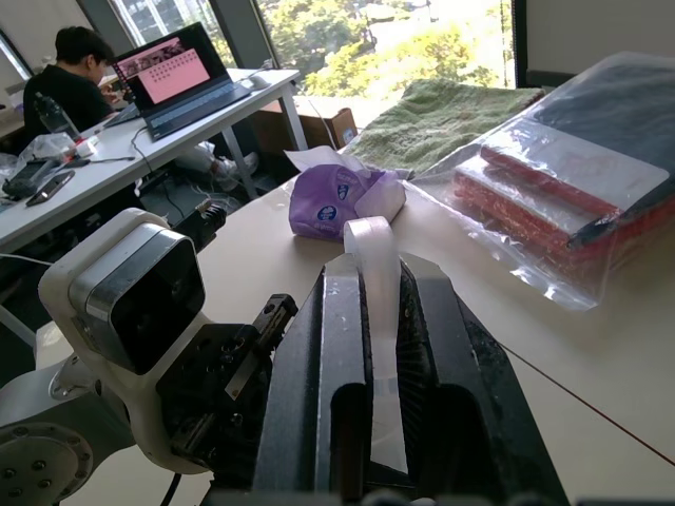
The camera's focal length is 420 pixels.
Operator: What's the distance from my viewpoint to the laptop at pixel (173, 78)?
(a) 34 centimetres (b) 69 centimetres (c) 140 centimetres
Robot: c
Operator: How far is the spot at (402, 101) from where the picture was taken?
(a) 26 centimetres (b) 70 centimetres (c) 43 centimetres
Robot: b
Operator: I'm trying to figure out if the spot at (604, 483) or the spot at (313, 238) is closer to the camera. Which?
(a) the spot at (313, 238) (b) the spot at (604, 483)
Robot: b
